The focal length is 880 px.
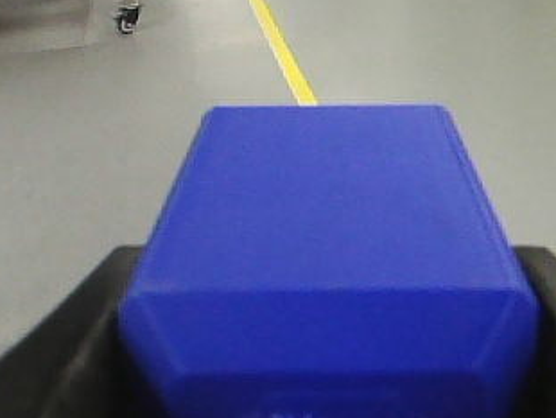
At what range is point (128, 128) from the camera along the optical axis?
2520mm

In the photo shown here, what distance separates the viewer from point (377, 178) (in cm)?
11.4

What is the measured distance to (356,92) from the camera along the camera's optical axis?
2.588 m

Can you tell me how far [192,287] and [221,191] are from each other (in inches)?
0.83

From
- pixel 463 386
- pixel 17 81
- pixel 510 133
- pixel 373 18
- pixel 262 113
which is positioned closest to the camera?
pixel 463 386

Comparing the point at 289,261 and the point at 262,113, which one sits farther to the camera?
the point at 262,113

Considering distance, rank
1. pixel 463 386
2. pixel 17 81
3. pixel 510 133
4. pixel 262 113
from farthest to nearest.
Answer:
1. pixel 17 81
2. pixel 510 133
3. pixel 262 113
4. pixel 463 386

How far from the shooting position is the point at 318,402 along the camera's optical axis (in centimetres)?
8.8

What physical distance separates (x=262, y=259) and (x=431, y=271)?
18mm

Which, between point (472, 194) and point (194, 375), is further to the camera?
point (472, 194)

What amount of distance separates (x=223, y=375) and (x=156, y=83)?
2.740m

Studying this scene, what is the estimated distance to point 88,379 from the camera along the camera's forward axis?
0.295 feet

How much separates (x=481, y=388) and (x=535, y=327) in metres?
0.011

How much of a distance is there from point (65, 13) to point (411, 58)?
143.4 cm

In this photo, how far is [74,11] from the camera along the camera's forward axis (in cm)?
343.5

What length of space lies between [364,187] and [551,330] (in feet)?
0.097

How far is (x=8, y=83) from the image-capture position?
9.425ft

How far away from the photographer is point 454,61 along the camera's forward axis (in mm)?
2708

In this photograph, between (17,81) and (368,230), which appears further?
(17,81)

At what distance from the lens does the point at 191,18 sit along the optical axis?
3270mm

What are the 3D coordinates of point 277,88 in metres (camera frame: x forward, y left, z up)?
(2.653, 0.003, 0.360)

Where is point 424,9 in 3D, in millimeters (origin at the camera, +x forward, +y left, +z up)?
(3139, -532, 720)

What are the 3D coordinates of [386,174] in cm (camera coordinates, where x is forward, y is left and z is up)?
(11.5, -1.4, 0.4)
